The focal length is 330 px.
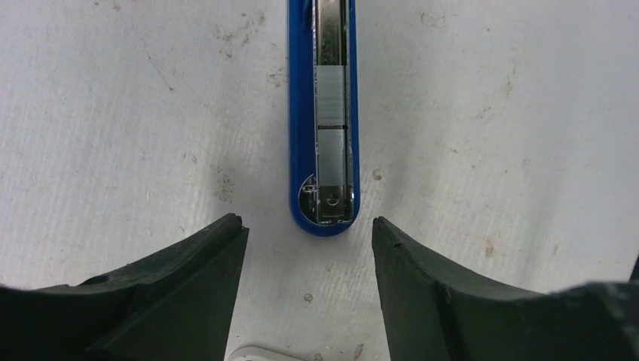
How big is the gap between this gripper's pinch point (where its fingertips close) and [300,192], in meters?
0.020

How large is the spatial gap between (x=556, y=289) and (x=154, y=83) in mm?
262

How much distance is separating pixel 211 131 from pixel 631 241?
10.14 inches

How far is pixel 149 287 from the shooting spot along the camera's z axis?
0.226 feet

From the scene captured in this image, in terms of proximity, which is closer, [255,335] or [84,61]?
[84,61]

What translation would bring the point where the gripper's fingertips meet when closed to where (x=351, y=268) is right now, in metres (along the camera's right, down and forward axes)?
(0.024, 0.030, 0.032)

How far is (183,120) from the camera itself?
16.3cm

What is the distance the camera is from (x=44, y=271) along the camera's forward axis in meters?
0.164

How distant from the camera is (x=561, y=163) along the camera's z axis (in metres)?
0.188

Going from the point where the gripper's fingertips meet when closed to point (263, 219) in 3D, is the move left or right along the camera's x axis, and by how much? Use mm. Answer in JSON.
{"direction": "left", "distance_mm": 24}

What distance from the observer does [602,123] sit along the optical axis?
18.8 centimetres

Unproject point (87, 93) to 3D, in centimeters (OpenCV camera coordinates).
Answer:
(-11.2, -4.4, 15.7)

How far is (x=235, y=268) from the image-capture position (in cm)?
13.5

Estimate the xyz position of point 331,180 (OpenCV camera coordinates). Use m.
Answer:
(0.006, -0.002, 0.145)

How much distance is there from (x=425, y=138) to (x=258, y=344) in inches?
5.79

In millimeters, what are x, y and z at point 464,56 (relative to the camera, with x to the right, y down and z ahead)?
(79, -69, 175)

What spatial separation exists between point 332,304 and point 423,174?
0.089 m

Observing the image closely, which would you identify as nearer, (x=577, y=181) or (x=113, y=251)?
(x=113, y=251)

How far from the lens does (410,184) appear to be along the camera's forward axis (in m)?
0.180

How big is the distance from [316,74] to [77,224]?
14.1 centimetres

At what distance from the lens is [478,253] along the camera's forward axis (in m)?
0.189

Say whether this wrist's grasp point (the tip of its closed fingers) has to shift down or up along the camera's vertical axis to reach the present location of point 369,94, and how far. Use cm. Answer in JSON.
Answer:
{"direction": "up", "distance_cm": 6.4}

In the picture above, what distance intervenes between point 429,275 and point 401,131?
0.110m

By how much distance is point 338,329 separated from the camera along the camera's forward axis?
0.607ft
